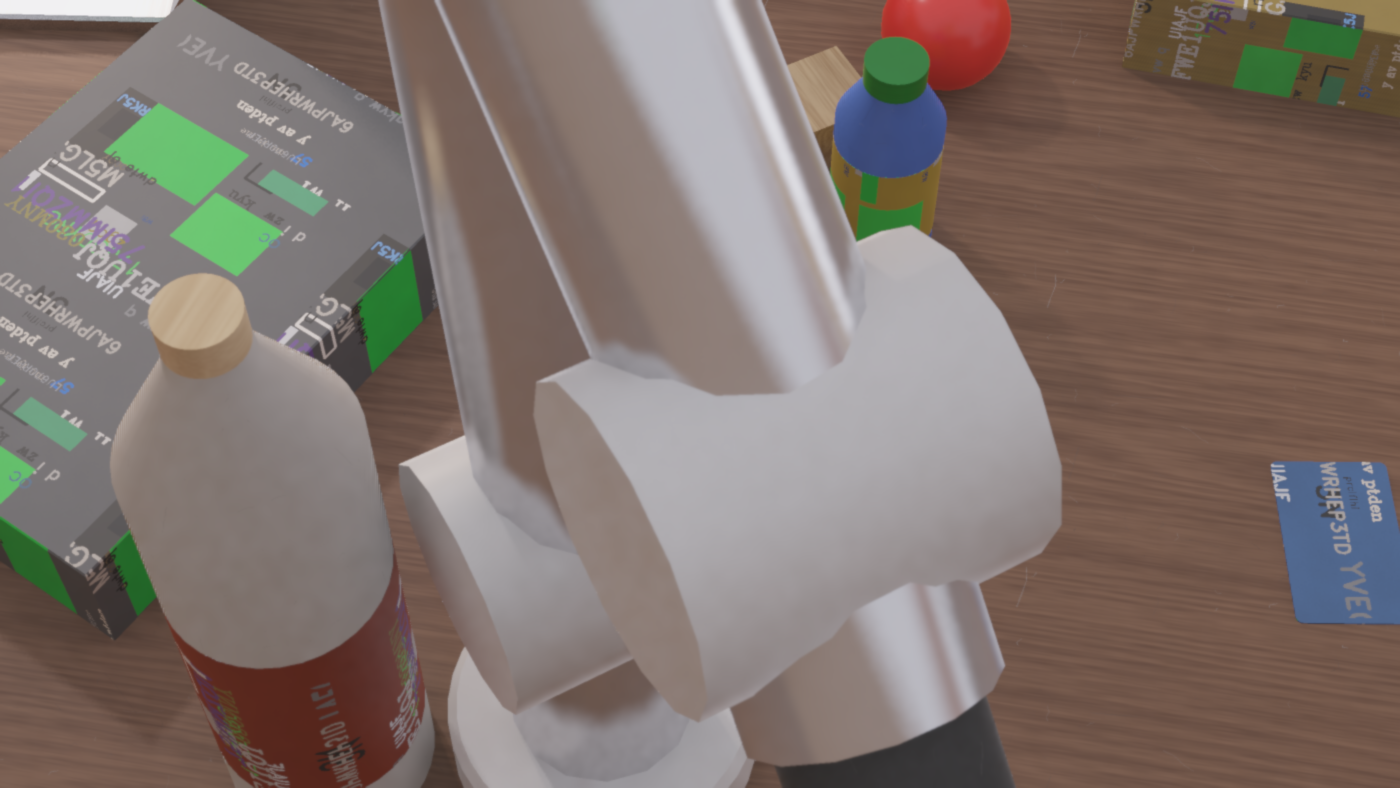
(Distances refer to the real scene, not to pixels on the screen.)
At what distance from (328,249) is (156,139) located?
0.11 meters

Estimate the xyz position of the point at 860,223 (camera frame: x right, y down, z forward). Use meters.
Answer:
(0.078, -0.083, 1.058)

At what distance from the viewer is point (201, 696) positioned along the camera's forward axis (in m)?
0.84

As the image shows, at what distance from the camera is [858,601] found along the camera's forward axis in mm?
561

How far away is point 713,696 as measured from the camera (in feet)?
1.82

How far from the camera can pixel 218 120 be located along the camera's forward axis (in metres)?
1.07

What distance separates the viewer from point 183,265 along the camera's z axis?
1.02 meters

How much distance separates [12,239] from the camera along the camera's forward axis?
102.8 centimetres

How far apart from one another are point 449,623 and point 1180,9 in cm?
49.2

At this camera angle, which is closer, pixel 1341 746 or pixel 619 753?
pixel 619 753

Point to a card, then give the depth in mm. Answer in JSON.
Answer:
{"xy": [1339, 541], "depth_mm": 1000}

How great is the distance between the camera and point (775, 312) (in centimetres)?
54.6

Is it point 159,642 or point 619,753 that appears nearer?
point 619,753

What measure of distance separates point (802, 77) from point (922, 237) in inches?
20.88

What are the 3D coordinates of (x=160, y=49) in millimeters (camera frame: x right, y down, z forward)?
(-271, -173, 1098)

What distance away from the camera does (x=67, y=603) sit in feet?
3.20

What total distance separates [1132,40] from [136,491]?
0.63m
